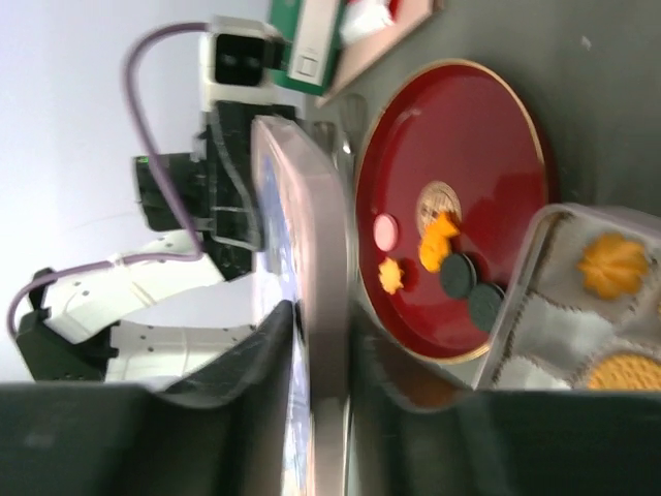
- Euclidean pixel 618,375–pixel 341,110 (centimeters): 51.7
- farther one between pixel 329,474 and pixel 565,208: pixel 565,208
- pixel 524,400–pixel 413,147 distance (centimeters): 46.6
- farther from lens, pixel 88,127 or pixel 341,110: pixel 88,127
